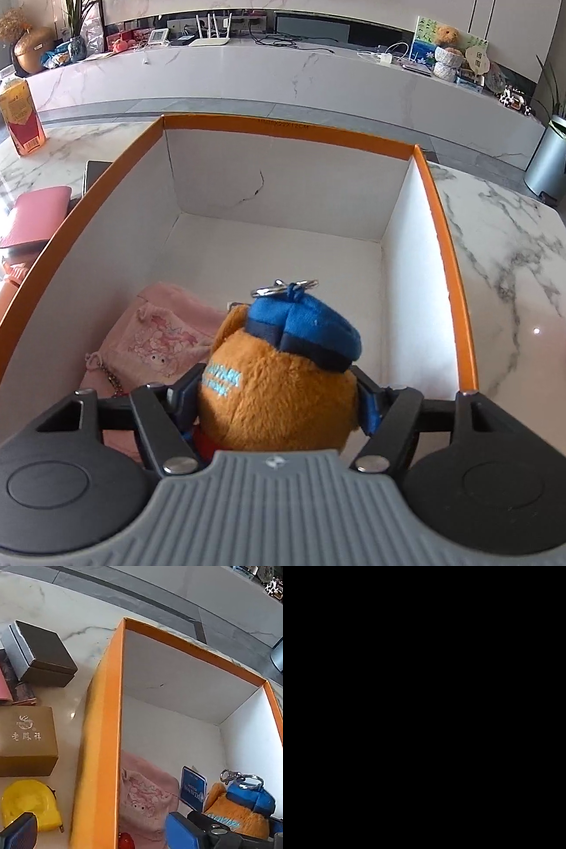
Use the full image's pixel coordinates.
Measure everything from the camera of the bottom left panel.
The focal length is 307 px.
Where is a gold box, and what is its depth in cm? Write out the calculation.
Pixel: (25, 740)
Edges: (25, 705), (25, 776)
Size in the image = 776 − 705 = 71 px
Real size ≈ 6.7 cm
Distance = focal length × real size ÷ size in the image = 307 × 6.7 ÷ 71 = 29.0 cm
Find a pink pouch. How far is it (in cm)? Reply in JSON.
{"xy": [143, 792], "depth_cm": 28.2}
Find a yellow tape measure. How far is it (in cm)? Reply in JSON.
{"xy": [29, 804], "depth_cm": 26.2}
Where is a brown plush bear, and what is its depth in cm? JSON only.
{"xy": [237, 816], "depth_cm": 22.9}
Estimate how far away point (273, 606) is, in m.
1.47
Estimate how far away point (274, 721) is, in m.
0.33
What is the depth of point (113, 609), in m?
0.51
